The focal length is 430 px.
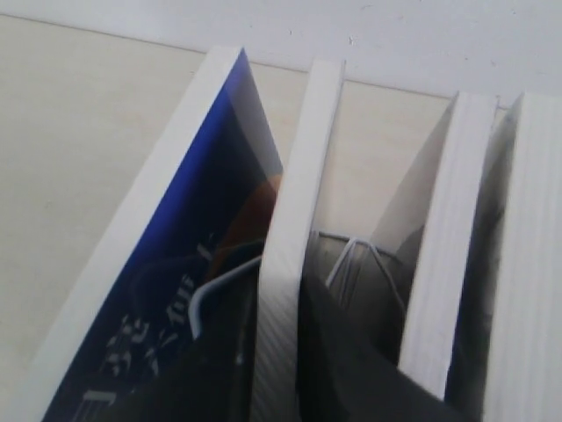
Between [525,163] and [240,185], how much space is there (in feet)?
0.341

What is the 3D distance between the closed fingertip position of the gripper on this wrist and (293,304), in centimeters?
1.3

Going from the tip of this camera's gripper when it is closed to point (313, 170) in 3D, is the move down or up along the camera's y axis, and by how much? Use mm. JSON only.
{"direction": "up", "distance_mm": 39}

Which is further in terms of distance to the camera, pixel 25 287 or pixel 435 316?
pixel 25 287

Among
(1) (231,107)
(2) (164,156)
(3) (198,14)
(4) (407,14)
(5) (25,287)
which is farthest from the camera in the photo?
(3) (198,14)

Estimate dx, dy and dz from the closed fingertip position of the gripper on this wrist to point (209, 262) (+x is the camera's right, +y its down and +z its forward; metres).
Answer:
(-0.027, -0.005, 0.048)

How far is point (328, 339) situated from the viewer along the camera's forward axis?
85mm

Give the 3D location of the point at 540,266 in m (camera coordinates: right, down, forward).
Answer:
(0.063, 0.018, 0.105)

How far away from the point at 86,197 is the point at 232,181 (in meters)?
0.257

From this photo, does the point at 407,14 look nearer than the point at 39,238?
Yes

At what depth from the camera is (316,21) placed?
1.143ft

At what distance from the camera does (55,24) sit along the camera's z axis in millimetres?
483

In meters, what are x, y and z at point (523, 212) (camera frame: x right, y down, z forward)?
(0.062, 0.005, 0.111)

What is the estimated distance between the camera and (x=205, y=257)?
0.540ft

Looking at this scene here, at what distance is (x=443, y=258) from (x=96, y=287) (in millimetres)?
92

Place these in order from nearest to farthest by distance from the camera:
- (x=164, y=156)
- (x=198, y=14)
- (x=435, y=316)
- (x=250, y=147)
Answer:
(x=435, y=316), (x=164, y=156), (x=250, y=147), (x=198, y=14)

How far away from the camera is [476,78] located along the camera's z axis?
346mm

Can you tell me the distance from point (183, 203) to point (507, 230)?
0.307ft

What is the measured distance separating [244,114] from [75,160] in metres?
0.289

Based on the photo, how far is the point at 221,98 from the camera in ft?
0.484

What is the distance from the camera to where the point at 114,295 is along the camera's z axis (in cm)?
12.0

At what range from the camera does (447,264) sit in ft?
0.359

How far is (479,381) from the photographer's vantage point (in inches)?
3.85

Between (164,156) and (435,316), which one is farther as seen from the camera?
(164,156)

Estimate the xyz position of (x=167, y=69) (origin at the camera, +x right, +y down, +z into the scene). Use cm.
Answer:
(-11.1, -12.2, 43.1)

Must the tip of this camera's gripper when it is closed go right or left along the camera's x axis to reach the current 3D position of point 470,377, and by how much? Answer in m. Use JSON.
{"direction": "right", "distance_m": 0.045}

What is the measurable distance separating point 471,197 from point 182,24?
0.362 metres
